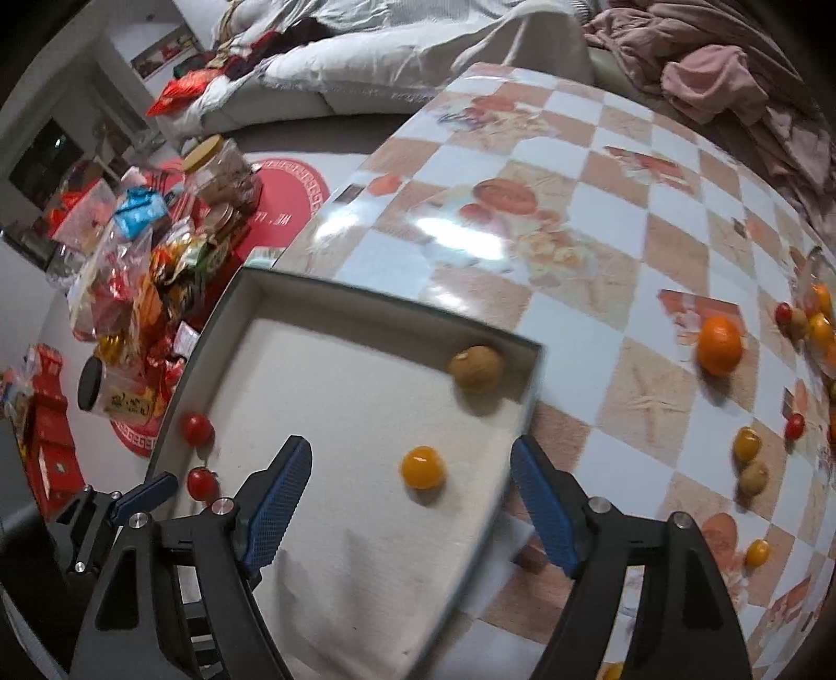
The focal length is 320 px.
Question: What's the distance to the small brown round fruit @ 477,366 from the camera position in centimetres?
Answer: 15.8

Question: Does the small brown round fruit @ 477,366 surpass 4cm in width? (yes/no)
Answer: no

